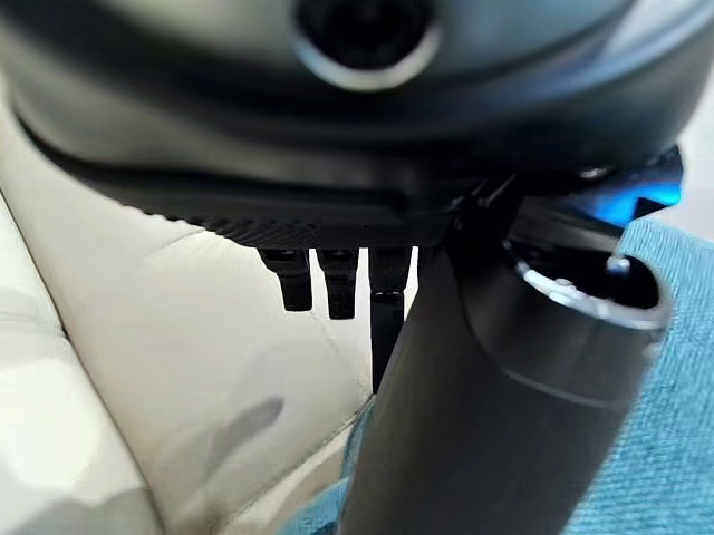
Guess how far the spot at column 282, row 231 is from the lens. In cm, please. A rough figure will do.
Answer:
8 cm
Find the depth of the spot at column 551, row 255. In cm, please. A rough figure will do.
Answer:
6 cm
Tell me how far into the scene the spot at column 542, row 489 sits, measured from the camera. In cm, please. A rough figure will do.
Answer:
7 cm
